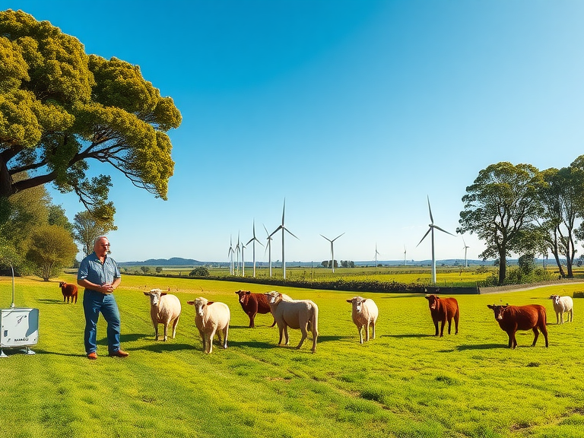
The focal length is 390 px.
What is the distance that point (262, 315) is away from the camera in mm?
20739

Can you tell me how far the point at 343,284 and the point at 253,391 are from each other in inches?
1557

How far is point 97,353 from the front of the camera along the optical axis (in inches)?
401

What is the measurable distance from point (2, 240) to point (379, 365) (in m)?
34.1

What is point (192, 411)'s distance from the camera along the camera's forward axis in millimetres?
6369

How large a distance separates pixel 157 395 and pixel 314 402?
9.09ft

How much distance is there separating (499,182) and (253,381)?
5127cm

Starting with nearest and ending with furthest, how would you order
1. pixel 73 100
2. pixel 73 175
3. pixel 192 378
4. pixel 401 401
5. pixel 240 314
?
pixel 401 401 < pixel 192 378 < pixel 240 314 < pixel 73 100 < pixel 73 175

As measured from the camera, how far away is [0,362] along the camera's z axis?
8.45 meters

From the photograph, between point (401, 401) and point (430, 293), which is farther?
point (430, 293)

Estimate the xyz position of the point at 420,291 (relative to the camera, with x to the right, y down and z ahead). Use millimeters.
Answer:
(13547, 7655, 40803)

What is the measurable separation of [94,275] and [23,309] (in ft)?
5.77

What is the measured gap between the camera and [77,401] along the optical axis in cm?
630

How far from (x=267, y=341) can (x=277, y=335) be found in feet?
4.04

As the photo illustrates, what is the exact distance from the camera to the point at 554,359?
397 inches

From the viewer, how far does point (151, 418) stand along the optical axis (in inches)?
235

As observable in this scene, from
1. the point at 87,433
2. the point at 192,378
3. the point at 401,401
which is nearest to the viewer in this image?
the point at 87,433

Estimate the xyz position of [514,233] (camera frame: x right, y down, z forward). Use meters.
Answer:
(28.62, 1.92, 49.05)

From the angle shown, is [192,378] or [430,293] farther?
[430,293]

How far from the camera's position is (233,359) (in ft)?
33.3

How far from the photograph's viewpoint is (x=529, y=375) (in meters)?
8.42

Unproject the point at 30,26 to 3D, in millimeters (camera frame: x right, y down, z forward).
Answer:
(-18770, -13874, 29655)

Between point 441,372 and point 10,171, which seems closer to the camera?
point 441,372
